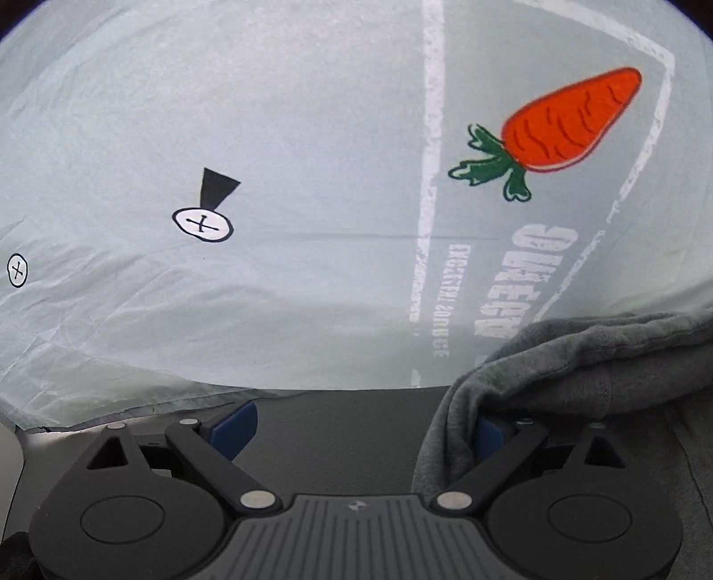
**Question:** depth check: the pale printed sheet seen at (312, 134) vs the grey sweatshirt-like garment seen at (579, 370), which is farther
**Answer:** The grey sweatshirt-like garment

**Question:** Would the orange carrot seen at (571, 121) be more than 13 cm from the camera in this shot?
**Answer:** No

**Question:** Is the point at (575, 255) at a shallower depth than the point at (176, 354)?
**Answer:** Yes

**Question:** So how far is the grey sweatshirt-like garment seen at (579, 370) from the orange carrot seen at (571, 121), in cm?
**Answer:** 9.8 cm

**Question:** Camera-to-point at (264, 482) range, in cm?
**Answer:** 19.5 cm

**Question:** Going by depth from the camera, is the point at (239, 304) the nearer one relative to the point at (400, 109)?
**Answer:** No

